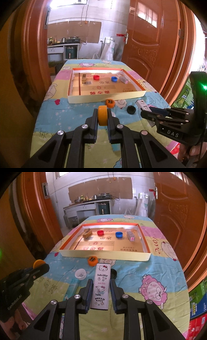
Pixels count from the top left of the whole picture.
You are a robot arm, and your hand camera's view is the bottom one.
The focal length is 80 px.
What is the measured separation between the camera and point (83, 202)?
1.421 metres

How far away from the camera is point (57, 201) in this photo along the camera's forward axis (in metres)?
1.853

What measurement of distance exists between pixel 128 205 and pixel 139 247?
202.4 cm

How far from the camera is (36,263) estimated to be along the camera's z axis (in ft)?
0.363

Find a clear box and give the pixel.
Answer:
(130, 236)

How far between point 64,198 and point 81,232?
2528 mm

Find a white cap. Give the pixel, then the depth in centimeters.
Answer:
[80,274], 20.1 centimeters

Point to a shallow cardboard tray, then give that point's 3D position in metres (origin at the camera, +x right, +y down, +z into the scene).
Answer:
(103,255), at (0.005, -0.014, 0.232)

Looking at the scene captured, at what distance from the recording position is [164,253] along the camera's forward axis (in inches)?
8.89

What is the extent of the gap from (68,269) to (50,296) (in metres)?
0.101

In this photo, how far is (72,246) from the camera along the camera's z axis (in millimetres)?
315

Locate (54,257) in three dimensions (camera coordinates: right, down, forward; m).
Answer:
(-0.190, -0.013, 0.282)

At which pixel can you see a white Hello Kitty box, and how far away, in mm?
[102, 272], 128 mm

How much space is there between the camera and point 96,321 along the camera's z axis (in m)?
0.124

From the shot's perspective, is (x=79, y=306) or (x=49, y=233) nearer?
(x=79, y=306)

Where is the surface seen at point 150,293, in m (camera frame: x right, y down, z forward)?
(0.110, 0.075, 0.148)

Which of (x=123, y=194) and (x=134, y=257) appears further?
(x=123, y=194)

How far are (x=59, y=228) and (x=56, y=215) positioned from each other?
2.783 metres

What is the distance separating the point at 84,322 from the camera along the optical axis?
12.4 cm

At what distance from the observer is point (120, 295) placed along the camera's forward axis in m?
0.082

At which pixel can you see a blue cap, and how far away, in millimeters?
(119, 234), 298 millimeters

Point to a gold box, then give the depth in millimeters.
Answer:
[87, 233], 337 millimeters

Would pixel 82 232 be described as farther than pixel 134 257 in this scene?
Yes
